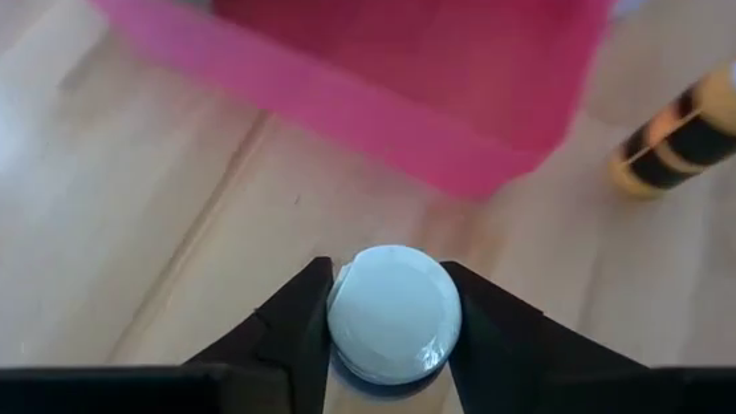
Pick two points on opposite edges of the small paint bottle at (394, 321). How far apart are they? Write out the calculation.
Actual size ~ 2.7 cm
Edges: (328, 321), (462, 321)
Apparent size = 462 - 328 = 134 px
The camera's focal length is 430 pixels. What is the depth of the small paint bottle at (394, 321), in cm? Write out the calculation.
Distance = focal length * actual size / apparent size = 430 * 2.7 / 134 = 8.7 cm
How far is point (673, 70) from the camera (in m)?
0.255
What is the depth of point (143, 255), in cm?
21.0
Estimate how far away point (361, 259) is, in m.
0.091
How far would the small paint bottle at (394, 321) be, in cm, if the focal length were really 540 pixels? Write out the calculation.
Distance = focal length * actual size / apparent size = 540 * 2.7 / 134 = 10.9 cm
